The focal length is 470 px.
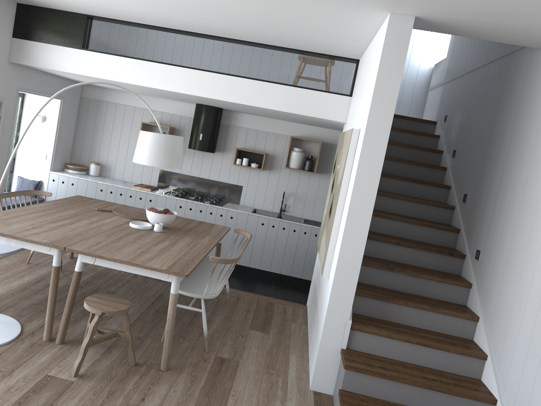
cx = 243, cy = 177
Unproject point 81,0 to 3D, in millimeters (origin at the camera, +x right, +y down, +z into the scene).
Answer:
(-1668, -1812, 4777)

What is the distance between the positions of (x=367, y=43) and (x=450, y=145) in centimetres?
177

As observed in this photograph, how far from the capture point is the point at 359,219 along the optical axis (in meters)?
3.43

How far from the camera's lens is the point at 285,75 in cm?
525

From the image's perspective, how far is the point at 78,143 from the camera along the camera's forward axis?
752 cm

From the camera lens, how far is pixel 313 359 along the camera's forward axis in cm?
376

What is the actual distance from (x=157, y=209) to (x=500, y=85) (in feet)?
11.3

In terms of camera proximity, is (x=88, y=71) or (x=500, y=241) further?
(x=88, y=71)

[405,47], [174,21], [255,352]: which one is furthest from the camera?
[174,21]

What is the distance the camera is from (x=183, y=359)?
3645mm

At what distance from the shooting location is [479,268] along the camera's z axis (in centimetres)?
386

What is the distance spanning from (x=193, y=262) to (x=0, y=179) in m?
3.51

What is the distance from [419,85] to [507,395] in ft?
15.5

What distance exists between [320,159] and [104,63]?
11.2ft

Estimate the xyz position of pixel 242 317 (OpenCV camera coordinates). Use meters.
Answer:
(-0.01, 1.41, 4.73)

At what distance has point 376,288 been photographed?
391 centimetres

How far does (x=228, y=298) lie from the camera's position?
5023mm

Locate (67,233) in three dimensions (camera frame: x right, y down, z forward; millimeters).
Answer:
(-1432, 456, 3808)

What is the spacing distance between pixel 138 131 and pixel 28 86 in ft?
5.92

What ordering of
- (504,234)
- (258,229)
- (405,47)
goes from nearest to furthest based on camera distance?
(405,47)
(504,234)
(258,229)

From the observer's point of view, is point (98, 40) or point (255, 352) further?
point (98, 40)

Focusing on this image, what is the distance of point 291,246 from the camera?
6.62 m

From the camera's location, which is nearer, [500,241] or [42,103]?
[500,241]
